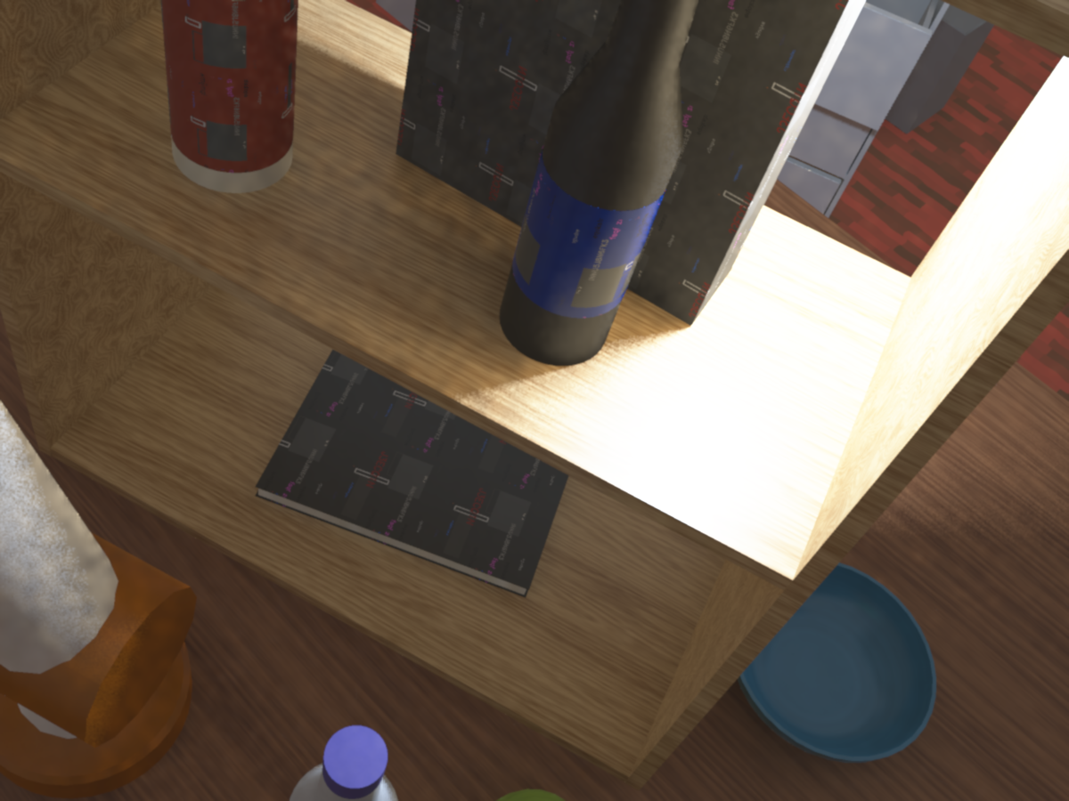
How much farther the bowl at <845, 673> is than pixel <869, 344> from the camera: 8.8 in.
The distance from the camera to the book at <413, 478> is 34.4 in.
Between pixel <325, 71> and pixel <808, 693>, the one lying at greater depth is pixel <808, 693>.
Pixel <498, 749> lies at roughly 31.0 in from the camera.
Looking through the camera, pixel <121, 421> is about 34.2 in away.
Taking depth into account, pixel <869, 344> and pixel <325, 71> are 14.5 in apart.
